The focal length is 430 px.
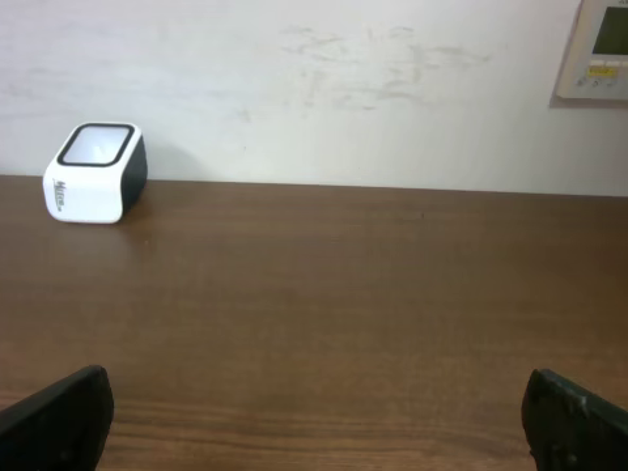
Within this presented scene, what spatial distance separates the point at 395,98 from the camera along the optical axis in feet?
1.874

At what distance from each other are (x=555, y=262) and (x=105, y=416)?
0.493m

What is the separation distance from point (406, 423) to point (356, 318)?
0.109 meters

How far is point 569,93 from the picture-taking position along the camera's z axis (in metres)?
0.560

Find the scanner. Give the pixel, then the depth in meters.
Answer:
[94, 170], 0.484 meters

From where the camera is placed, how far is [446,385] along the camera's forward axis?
1.024 feet

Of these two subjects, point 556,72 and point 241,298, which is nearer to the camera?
point 241,298

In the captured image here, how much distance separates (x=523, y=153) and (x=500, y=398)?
42.1cm

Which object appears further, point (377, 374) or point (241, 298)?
point (241, 298)

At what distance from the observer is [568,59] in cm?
53.9

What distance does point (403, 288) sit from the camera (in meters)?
0.417

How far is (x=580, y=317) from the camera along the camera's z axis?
0.387 metres

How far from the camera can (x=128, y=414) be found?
0.282 m

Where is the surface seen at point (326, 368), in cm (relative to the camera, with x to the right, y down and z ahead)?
(1.0, 10.1, 32.3)

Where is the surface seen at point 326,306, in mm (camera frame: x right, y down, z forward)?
(11, 65, 388)

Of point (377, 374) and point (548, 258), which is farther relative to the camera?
point (548, 258)

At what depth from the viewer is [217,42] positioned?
0.538 meters

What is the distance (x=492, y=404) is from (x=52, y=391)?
0.296 meters
